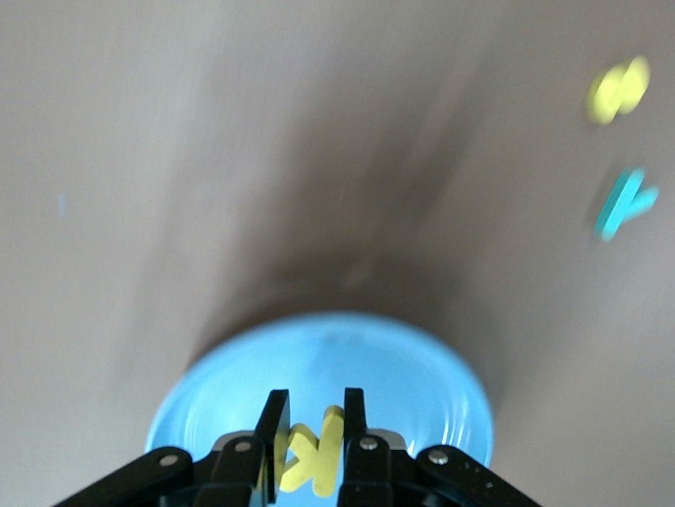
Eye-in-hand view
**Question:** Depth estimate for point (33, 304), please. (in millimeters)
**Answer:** 205 millimeters, roughly.

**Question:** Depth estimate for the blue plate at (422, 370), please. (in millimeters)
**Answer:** 230 millimeters, roughly.

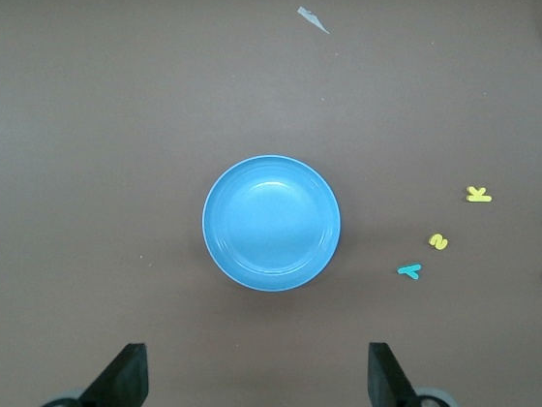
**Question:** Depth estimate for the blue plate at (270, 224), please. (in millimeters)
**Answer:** 556 millimeters, roughly.

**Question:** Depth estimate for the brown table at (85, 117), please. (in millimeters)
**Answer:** 561 millimeters, roughly.

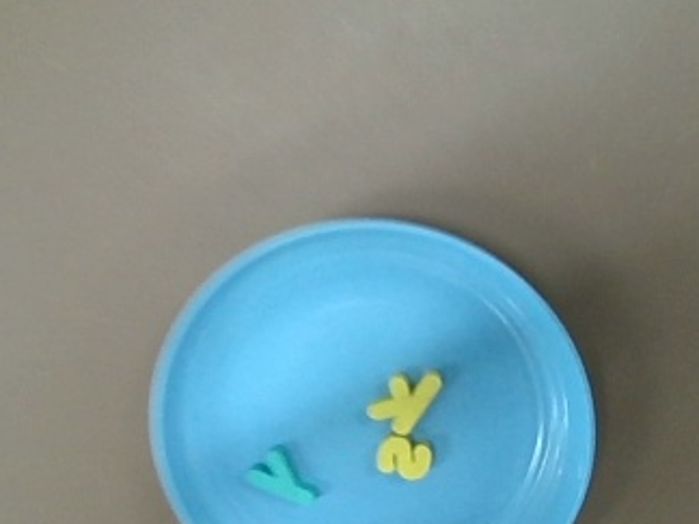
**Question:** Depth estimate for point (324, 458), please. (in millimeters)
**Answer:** 393 millimeters, roughly.

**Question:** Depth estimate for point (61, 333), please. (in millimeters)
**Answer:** 401 millimeters, roughly.

